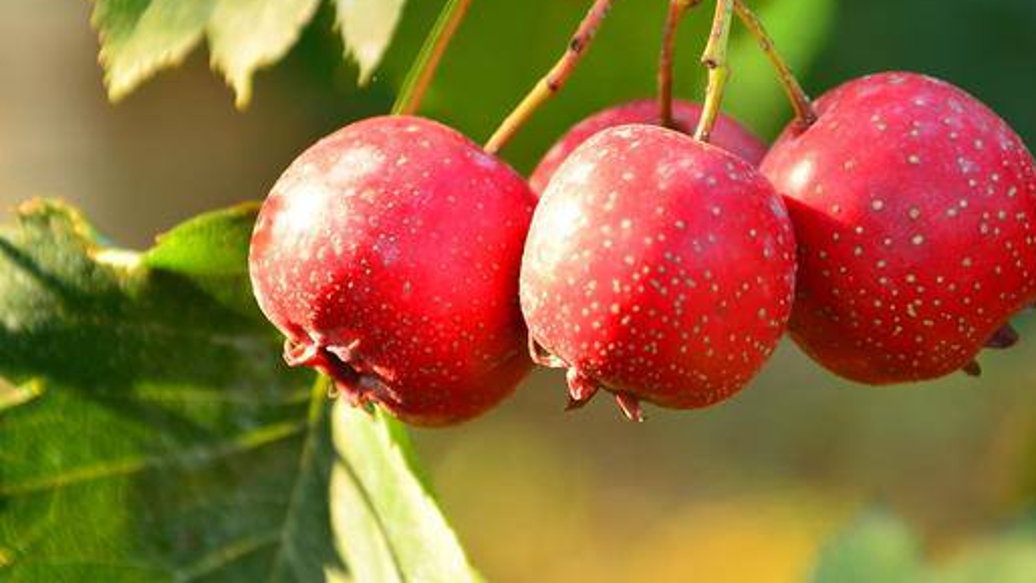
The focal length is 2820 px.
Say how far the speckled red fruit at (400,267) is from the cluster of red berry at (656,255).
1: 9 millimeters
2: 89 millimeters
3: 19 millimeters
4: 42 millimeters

3: 19 millimeters

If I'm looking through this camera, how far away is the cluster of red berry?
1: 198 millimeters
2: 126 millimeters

1: 198 millimeters

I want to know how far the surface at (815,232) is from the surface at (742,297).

13 millimeters

